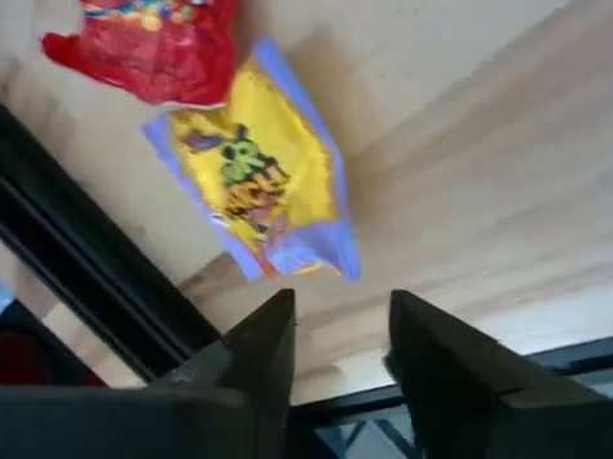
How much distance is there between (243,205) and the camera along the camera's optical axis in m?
0.165

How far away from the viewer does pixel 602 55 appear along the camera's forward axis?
0.329 ft

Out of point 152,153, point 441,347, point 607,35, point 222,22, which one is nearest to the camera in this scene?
point 441,347

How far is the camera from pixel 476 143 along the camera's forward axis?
123mm

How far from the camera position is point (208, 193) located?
17.4 cm

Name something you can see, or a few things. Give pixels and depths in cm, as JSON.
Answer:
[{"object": "red packet", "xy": [156, 46], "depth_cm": 13.3}, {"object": "yellow packet", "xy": [261, 179], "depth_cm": 15.1}]

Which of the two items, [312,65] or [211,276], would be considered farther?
[211,276]

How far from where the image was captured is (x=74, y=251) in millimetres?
228

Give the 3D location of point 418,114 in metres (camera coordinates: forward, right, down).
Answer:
(0.126, 0.034, -0.035)

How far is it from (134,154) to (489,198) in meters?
0.153

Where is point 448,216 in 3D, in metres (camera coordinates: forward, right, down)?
(0.139, 0.047, -0.004)

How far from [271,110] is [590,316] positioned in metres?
0.123

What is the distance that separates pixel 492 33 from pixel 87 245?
212mm

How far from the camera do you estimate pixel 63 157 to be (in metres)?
0.216

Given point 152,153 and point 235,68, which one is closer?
point 235,68

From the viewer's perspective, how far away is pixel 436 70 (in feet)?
0.386

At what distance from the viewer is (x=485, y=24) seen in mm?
107

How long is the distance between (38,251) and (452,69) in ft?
0.794
